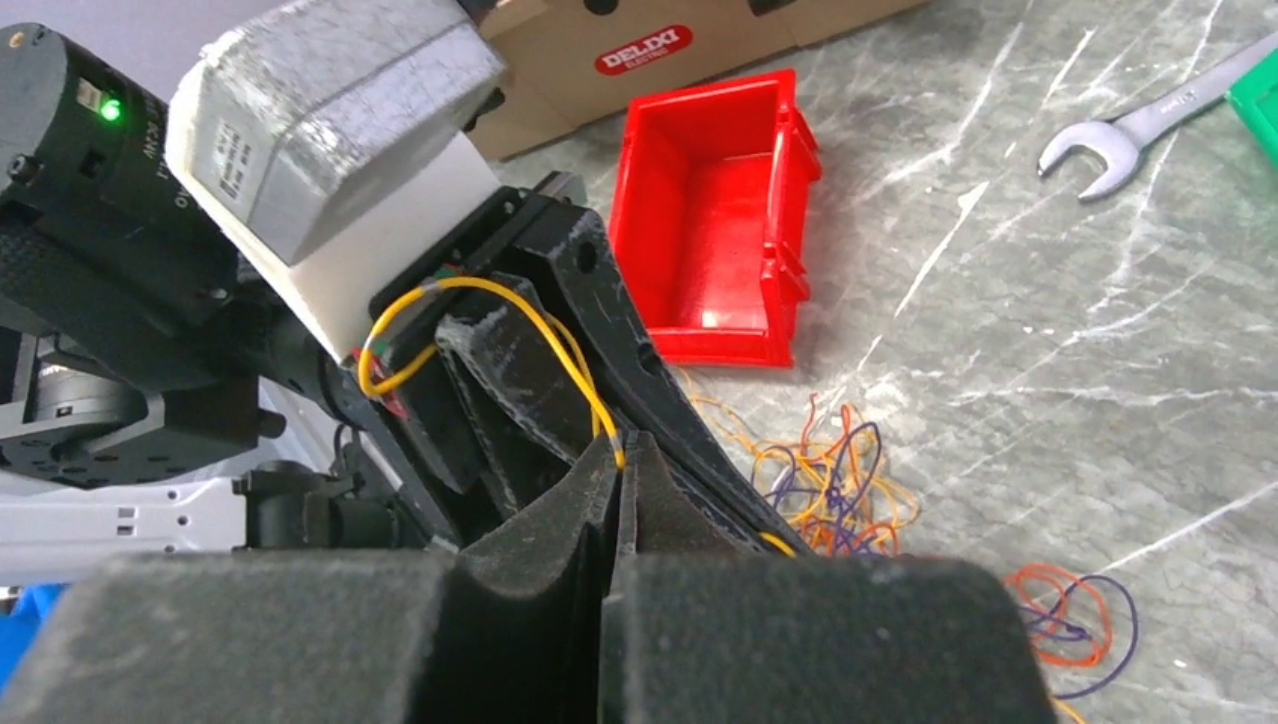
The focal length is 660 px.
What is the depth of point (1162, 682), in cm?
31.3
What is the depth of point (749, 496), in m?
0.178
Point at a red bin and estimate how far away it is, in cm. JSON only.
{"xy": [721, 166], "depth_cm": 49.6}
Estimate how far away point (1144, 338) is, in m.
0.349
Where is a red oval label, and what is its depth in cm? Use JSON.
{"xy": [668, 41], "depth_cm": 47.4}
